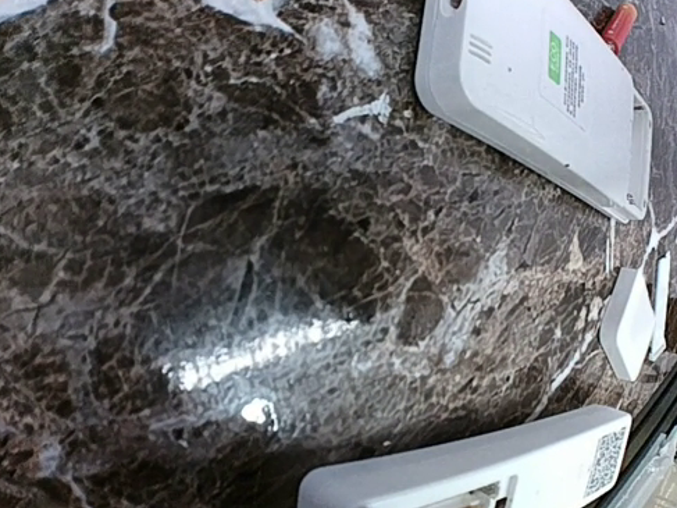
### From the camera, how far is the surface at (444,444), in mm?
around 120 millimetres

### Using depth, how far is the surface at (577,77) from the surface at (505,81), in mm?
around 41 millimetres

### How far off is the surface at (234,9) from whoever took this picture, in mm?
around 82 millimetres

